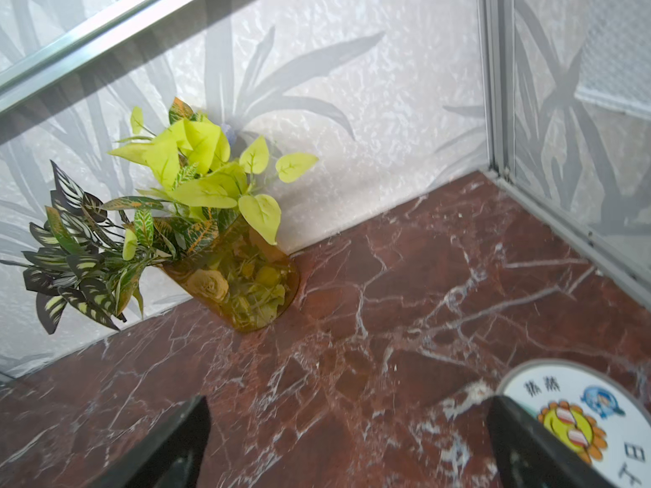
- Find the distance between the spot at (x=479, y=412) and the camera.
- 25.6 centimetres
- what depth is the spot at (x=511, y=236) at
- 37.0 centimetres
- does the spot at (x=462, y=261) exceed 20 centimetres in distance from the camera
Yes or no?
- Yes
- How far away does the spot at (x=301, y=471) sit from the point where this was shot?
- 29.1 centimetres
